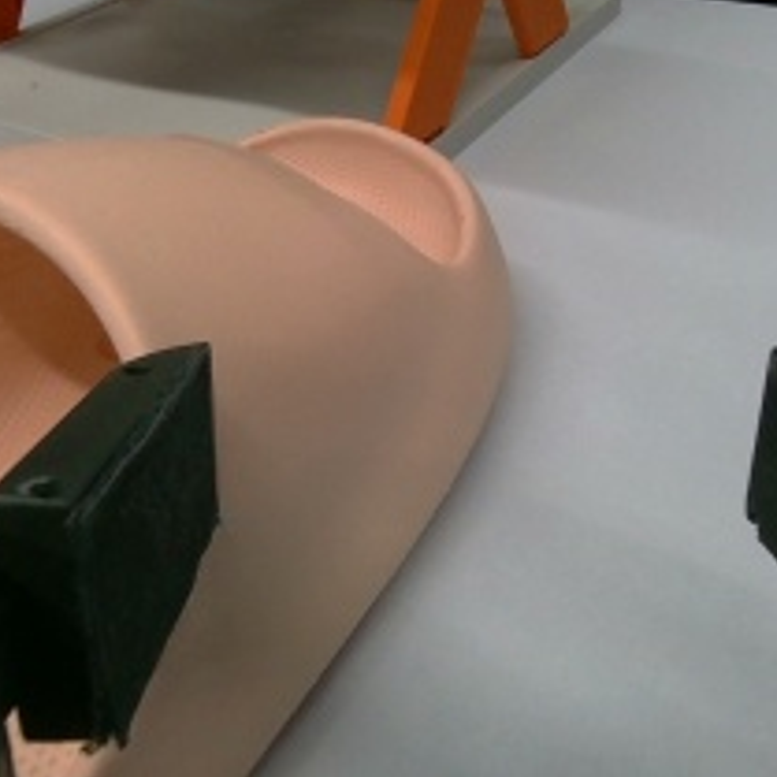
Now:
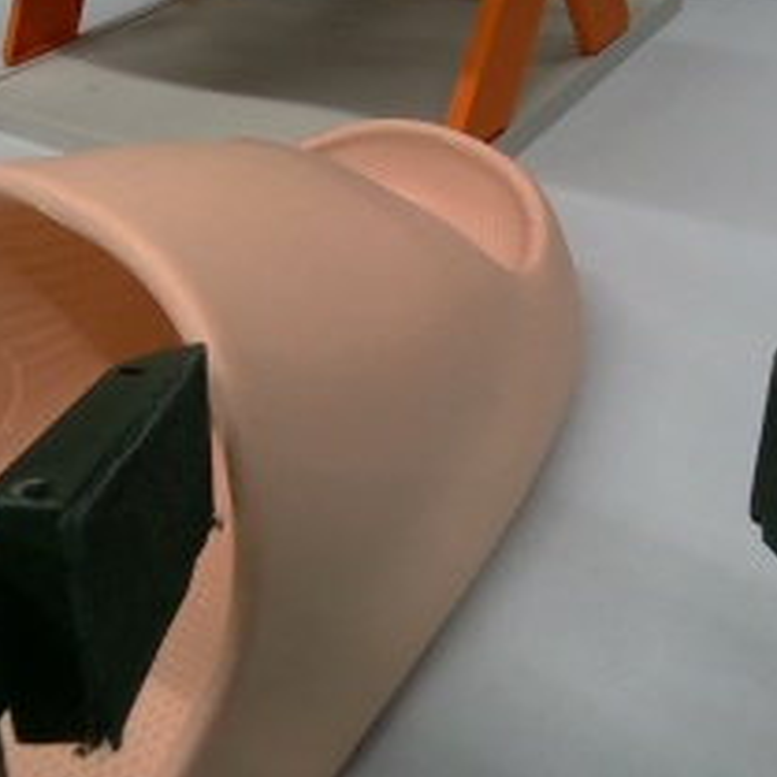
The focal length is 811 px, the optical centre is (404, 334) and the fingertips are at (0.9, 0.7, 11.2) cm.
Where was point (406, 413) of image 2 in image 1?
[331, 399]
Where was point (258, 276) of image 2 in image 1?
[181, 268]
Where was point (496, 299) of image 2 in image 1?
[426, 292]
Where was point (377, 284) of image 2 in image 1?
[302, 276]
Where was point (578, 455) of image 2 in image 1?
[511, 443]
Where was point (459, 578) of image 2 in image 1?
[388, 559]
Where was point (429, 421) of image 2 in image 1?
[354, 408]
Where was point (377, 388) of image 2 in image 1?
[301, 375]
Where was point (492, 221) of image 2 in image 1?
[424, 217]
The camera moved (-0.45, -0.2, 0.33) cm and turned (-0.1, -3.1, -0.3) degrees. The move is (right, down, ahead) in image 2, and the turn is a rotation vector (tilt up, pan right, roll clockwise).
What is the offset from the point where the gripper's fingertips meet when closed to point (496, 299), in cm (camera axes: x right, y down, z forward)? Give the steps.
Match in image 1: (426, 292)
Lens distortion: small
Without the rotation = (426, 292) rotated by (0.1, 3.1, 0.3) degrees = (470, 291)
Shift in x = 470 - 496 = -26 px
Pixels from centre = 470 - 404 = 66 px
Depth = (focal length * move right - pixels from centre * move ahead) / shift = (811 * (-0.45) - 66 * 0.33) / (-26) = (-364.95 - 21.78) / (-26) = -386.73 / (-26) = 14.9 cm
Right of the camera = (x - centre x) * depth / focal length = (496 - 404) * 14.9 / 811 = 1.7 cm
Down from the camera = (y - centre y) * depth / focal length = (299 - 334) * 14.9 / 811 = -0.6 cm
From the fingertips = (right, down, depth) - fingertips = (1.7, -0.6, 14.9) - (0.9, 0.7, 11.2) = (0.8, -1.3, 3.7) cm
Between the fingers? no
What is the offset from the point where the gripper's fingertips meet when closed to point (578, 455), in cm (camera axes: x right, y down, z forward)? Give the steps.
Match in image 1: (511, 443)
Lens distortion: small
Without the rotation = (511, 443) rotated by (0.1, 3.1, 0.3) degrees = (555, 443)
Shift in x = 555 - 578 = -23 px
Pixels from centre = 555 - 404 = 151 px
Depth = (focal length * move right - pixels from centre * move ahead) / shift = (811 * (-0.45) - 151 * 0.33) / (-23) = (-364.95 - 49.83) / (-23) = -414.78 / (-23) = 18.0 cm
Right of the camera = (x - centre x) * depth / focal length = (578 - 404) * 18.0 / 811 = 3.9 cm
Down from the camera = (y - centre y) * depth / focal length = (455 - 334) * 18.0 / 811 = 2.7 cm
From the fingertips = (right, down, depth) - fingertips = (3.9, 2.7, 18.0) - (0.9, 0.7, 11.2) = (3.0, 2.0, 6.8) cm
Between the fingers? no
